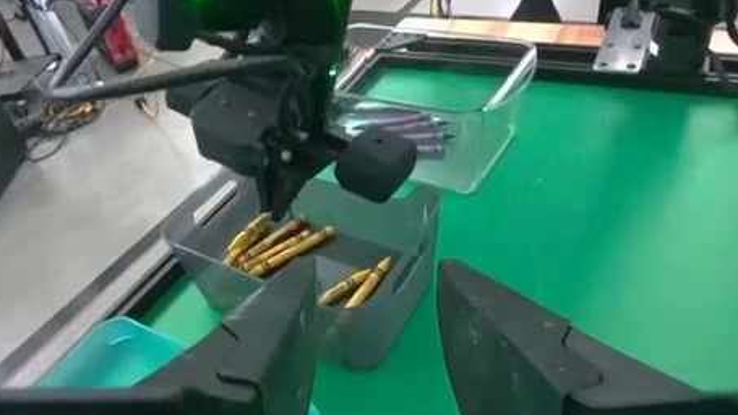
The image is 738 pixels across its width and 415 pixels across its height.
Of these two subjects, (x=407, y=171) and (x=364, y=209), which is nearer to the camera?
(x=407, y=171)

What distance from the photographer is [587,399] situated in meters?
0.059

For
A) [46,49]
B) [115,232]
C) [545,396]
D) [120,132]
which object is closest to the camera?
[545,396]

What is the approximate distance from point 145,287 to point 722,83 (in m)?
0.631

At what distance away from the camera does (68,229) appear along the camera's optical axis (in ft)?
6.590

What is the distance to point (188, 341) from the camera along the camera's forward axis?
426 mm

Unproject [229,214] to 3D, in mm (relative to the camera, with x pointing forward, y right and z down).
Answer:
(482, -130, 7)

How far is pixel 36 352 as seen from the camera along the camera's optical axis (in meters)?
1.552

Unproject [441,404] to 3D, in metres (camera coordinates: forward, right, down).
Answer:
(0.361, 0.048, 0.132)

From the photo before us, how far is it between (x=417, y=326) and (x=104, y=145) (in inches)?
98.66

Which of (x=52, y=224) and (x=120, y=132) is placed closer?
(x=52, y=224)

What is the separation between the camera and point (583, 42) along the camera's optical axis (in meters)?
0.729

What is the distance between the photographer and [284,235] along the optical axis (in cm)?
49.6

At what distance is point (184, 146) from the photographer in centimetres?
237.3

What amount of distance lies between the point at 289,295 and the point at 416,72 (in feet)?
2.253

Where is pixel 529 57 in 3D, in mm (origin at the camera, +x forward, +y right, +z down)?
(509, 153, -144)

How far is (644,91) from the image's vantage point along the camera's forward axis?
2.044ft

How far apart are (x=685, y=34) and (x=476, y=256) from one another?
0.367 metres

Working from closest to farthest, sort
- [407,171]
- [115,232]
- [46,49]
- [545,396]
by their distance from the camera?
[545,396]
[407,171]
[115,232]
[46,49]

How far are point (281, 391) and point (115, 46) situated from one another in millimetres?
3504

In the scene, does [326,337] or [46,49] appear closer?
[326,337]

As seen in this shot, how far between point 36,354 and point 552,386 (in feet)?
6.116

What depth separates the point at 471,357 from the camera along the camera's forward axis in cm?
8.8
